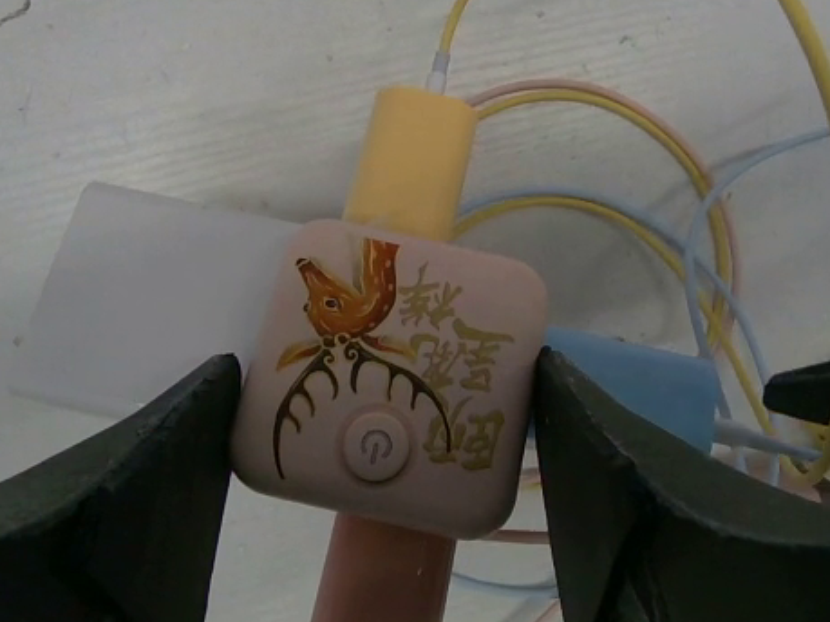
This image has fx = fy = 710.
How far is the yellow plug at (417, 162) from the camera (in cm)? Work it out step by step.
True size: about 2.5 cm
Edges: (361, 148), (465, 174)
Apparent size = sqrt((465 - 361)^2 + (174 - 148)^2) = 107 px
Distance from the camera = focal length * true size / apparent size = 710 * 2.5 / 107 = 16.6 cm
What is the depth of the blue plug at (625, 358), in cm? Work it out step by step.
True size: about 3.5 cm
Edges: (573, 329), (716, 411)
Apparent size = sqrt((716 - 573)^2 + (411 - 329)^2) = 165 px
Distance from the camera = focal length * true size / apparent size = 710 * 3.5 / 165 = 15.1 cm
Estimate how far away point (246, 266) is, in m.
0.160
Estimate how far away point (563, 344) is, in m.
0.155
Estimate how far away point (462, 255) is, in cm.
14.1
